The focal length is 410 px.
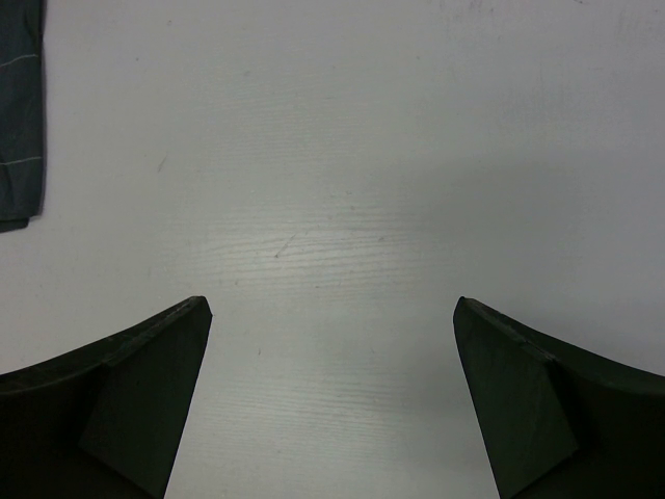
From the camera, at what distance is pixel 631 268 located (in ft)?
0.812

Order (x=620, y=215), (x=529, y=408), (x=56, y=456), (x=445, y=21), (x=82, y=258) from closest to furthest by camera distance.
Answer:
(x=56, y=456), (x=529, y=408), (x=620, y=215), (x=445, y=21), (x=82, y=258)

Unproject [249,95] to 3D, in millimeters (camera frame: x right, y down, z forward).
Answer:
(-59, -115, 307)

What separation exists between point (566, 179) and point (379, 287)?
0.138m

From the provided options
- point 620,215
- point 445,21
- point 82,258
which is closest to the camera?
point 620,215

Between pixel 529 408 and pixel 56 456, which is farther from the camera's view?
pixel 529 408

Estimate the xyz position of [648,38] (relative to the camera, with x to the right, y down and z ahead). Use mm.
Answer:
(204, -133, 258)

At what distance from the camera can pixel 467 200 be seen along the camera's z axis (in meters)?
0.270

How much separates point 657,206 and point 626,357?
94 millimetres

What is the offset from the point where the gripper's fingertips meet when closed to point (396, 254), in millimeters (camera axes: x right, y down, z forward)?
(45, -17, 126)

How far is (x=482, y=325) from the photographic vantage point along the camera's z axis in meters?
0.119

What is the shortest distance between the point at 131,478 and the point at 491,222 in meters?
0.240

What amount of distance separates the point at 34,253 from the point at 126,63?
17.2 centimetres

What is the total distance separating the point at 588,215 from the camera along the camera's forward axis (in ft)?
0.835

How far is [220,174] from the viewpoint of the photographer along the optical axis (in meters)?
0.306

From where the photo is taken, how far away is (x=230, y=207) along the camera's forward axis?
0.302m

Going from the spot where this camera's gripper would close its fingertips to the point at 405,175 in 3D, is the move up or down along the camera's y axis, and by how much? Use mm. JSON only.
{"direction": "up", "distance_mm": 70}

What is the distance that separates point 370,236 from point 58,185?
259 millimetres

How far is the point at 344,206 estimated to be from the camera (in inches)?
11.24

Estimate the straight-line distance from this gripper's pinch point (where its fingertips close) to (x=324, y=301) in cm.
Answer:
13.4

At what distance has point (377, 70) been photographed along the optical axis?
29.0cm

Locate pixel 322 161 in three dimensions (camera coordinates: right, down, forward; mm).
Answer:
(-4, -61, 291)

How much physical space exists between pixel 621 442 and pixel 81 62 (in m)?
0.419

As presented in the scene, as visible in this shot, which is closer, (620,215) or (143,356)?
(143,356)

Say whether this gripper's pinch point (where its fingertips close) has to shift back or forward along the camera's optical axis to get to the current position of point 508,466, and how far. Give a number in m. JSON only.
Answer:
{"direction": "back", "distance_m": 0.047}

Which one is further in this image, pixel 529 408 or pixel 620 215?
pixel 620 215

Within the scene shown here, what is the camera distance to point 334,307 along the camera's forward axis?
0.919 feet
